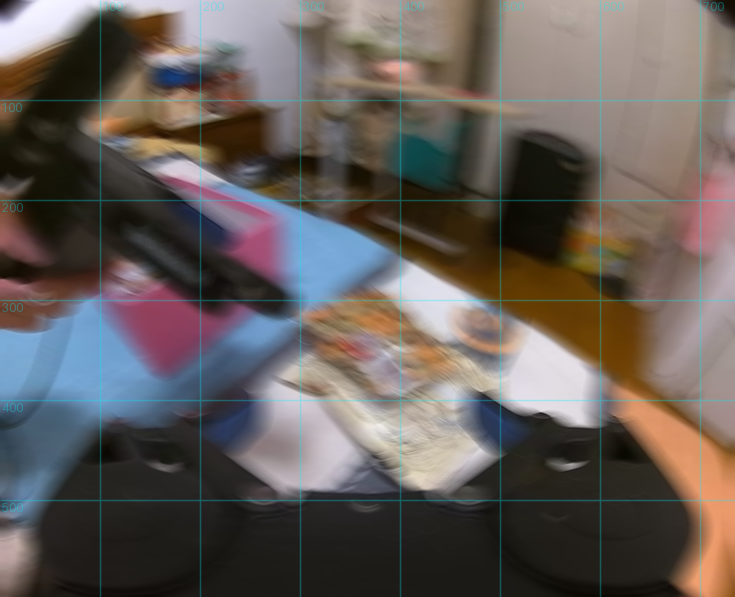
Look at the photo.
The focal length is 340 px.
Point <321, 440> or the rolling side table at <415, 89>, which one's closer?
point <321, 440>
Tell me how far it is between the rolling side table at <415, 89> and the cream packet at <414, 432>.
Estimated: 840 millimeters.
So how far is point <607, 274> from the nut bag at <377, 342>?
About 1515 millimeters apart.
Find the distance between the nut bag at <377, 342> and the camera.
Depth: 283 millimeters.
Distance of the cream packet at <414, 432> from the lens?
That's 255 millimeters.
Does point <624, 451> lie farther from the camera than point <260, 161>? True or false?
false
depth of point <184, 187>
449 millimeters from the camera.
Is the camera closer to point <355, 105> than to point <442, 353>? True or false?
false
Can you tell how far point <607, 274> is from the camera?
It's 1277 millimeters away.
